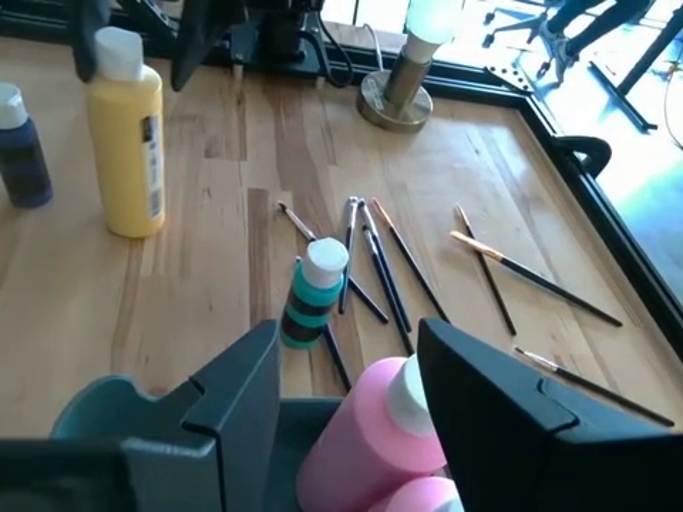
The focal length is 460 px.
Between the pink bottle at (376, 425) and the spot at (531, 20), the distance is 135.7 inches.
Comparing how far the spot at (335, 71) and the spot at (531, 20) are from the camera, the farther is the spot at (531, 20).
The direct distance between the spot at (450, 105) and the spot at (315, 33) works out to 8.4 inches.
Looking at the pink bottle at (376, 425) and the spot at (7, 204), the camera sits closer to the pink bottle at (376, 425).
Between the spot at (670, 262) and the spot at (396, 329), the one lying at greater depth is the spot at (670, 262).
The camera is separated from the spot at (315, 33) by 24.8 inches.
